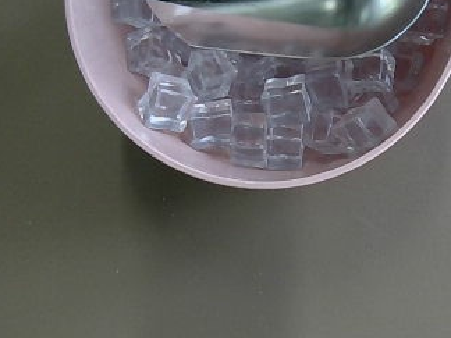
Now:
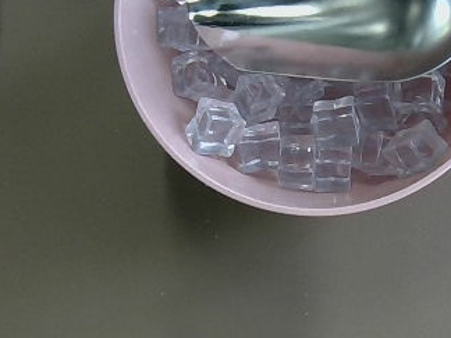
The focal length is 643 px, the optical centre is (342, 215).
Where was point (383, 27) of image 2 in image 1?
[331, 4]
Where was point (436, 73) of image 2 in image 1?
[384, 51]
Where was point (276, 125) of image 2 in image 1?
[228, 102]
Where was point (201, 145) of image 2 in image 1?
[151, 119]
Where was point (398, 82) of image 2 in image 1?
[348, 60]
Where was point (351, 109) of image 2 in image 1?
[301, 86]
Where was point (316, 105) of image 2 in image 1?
[269, 82]
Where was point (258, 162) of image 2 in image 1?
[211, 138]
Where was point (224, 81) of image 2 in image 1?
[179, 58]
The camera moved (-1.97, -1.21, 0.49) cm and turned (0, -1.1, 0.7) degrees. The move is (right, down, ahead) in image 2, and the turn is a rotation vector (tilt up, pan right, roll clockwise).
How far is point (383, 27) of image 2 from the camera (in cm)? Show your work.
Same point in image 1: (331, 4)
Lens distortion: small
Corrected for the turn = (331, 4) rotated by (0, 1.1, -0.7) degrees = (341, 4)
Disparity in x = 341 − 383 = -42 px
Pixels from centre = 341 − 342 = -1 px
Depth = (focal length × move right − pixels from centre × move ahead) / disparity = (643 × (-1.97) − (-1) × 0.49) / (-42) = (-1266.71 − (-0.49)) / (-42) = -1266.22 / (-42) = 30.1 cm
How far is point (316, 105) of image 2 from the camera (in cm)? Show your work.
Same point in image 1: (269, 82)
Lens distortion: small
Corrected for the turn = (269, 82) rotated by (0, 1.1, -0.7) degrees = (280, 83)
Disparity in x = 280 − 316 = -36 px
Pixels from centre = 280 − 342 = -62 px
Depth = (focal length × move right − pixels from centre × move ahead) / disparity = (643 × (-1.97) − (-62) × 0.49) / (-36) = (-1266.71 − (-30.38)) / (-36) = -1236.33 / (-36) = 34.3 cm
